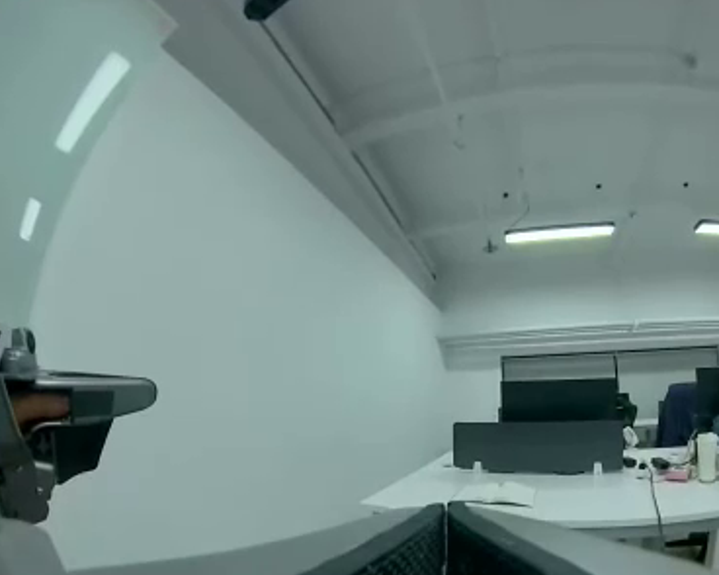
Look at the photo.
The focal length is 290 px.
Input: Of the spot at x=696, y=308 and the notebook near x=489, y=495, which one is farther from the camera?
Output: spot at x=696, y=308
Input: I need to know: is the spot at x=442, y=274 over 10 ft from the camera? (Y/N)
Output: Y
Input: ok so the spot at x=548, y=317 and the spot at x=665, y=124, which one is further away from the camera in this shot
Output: spot at x=548, y=317
